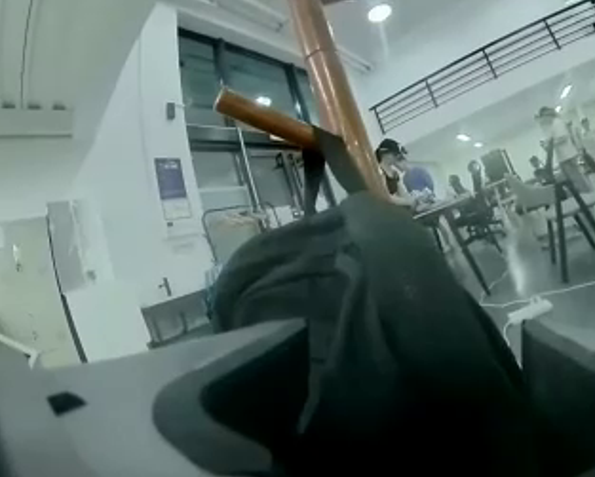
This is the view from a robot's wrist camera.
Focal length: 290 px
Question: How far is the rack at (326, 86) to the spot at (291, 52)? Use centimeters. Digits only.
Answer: 551.3

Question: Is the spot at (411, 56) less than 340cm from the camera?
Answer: no

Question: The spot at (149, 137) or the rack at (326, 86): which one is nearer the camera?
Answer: rack at (326, 86)

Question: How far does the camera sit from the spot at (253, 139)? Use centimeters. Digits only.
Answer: 441.4

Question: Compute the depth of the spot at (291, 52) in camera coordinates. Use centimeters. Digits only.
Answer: 469.8

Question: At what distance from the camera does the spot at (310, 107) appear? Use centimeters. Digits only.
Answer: 540.8

